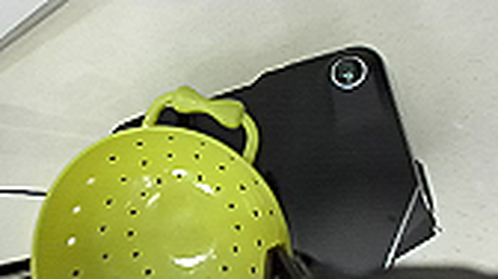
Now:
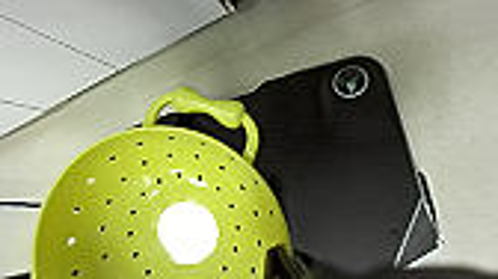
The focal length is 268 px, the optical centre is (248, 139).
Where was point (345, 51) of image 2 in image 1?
[343, 42]
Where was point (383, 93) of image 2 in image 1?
[380, 82]
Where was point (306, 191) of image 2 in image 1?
[305, 182]
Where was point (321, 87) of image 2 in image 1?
[319, 79]
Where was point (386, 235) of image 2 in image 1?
[384, 223]
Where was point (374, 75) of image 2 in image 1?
[371, 65]
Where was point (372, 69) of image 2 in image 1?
[368, 59]
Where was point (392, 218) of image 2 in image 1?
[390, 206]
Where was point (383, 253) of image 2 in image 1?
[381, 243]
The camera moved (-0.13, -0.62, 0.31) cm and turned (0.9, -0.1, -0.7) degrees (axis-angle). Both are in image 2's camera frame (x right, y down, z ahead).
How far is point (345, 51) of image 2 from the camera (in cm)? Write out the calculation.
Match in image 1: (343, 42)
Lens distortion: small
With the camera's turn undone = (343, 42) rotated by (-0.9, 0.1, 0.7) degrees = (344, 48)
Parallax in y = 48 - 51 = -3 px, too small to triangulate
Depth ≈ 54.2 cm
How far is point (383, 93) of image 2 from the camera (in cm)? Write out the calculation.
Match in image 1: (380, 82)
Lens distortion: small
With the camera's turn undone = (380, 82) rotated by (-0.9, 0.1, 0.7) degrees = (381, 88)
Parallax in y = 88 - 93 = -5 px, too small to triangulate
Depth ≈ 41.5 cm
